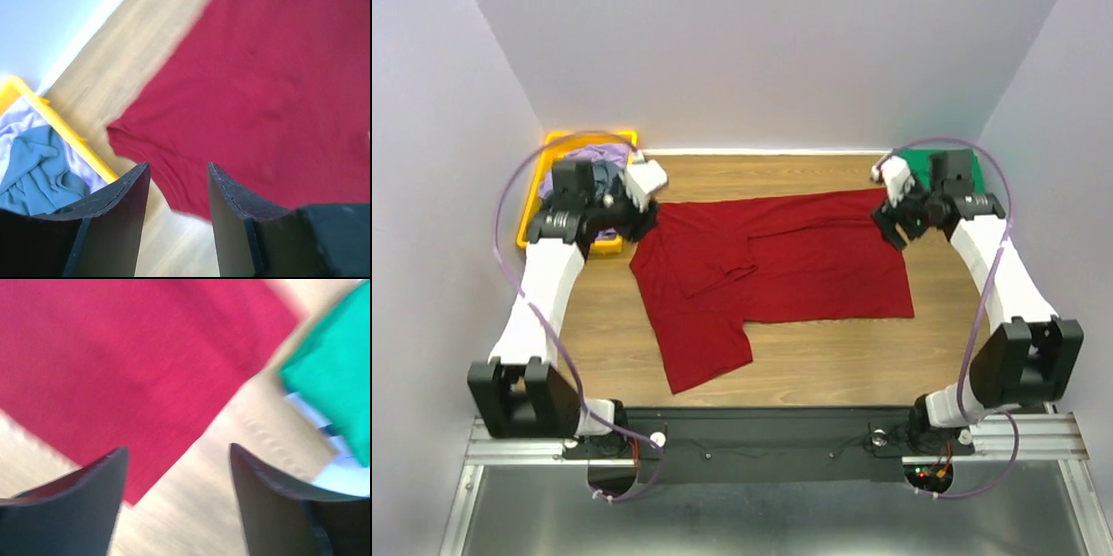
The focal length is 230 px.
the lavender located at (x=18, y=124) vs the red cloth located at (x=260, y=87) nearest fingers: The red cloth
